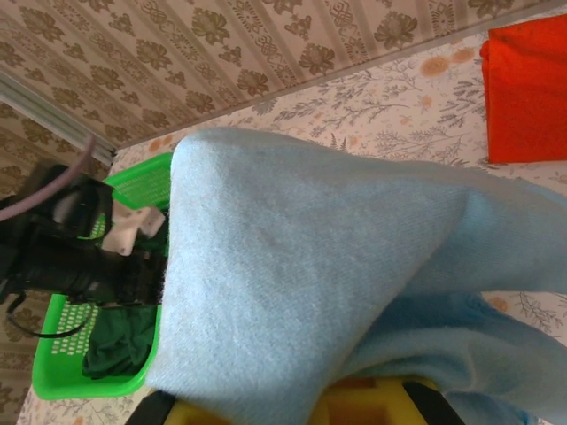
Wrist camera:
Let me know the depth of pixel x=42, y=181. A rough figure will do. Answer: about 31 cm
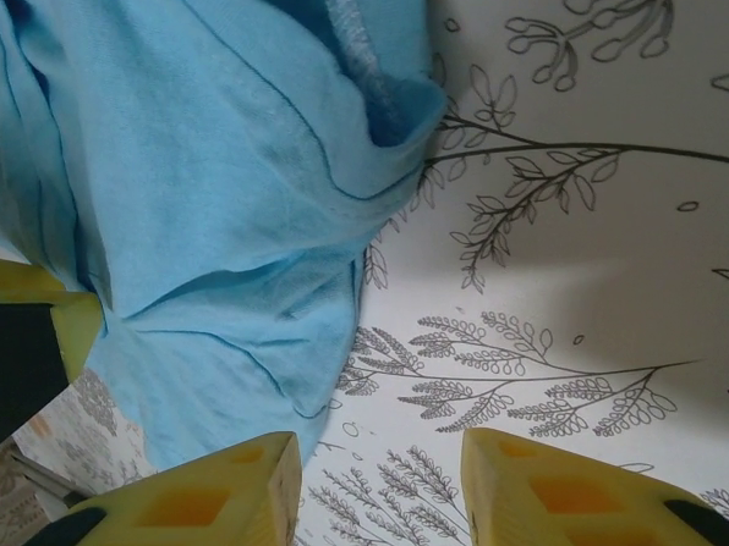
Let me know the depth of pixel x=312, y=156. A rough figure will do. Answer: about 10 cm
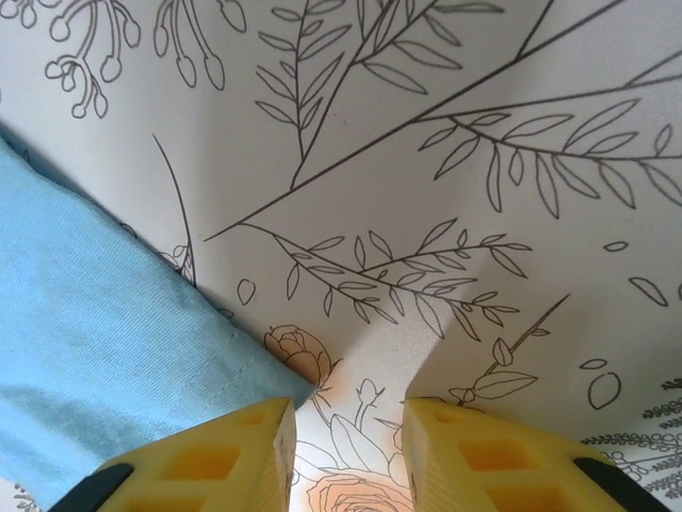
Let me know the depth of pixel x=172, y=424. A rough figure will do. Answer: about 12 cm
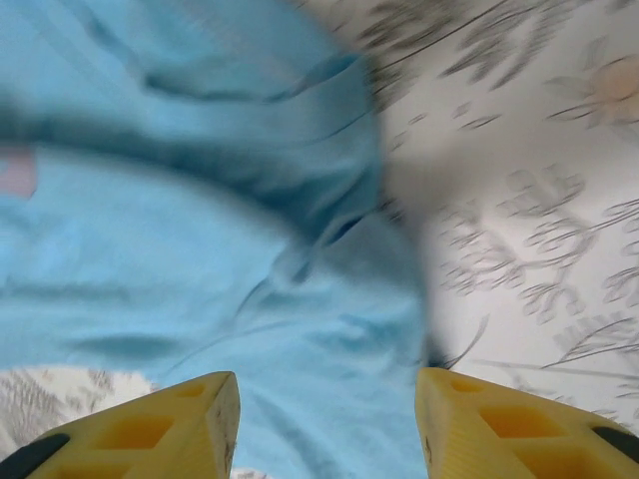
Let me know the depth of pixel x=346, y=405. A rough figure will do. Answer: about 19 cm
